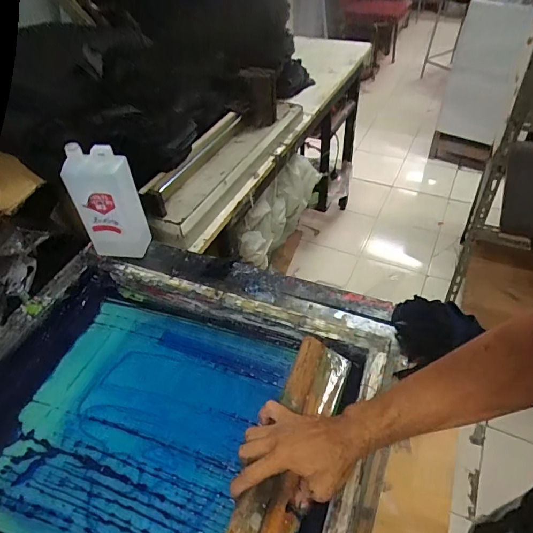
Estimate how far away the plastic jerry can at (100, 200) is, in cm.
73.3
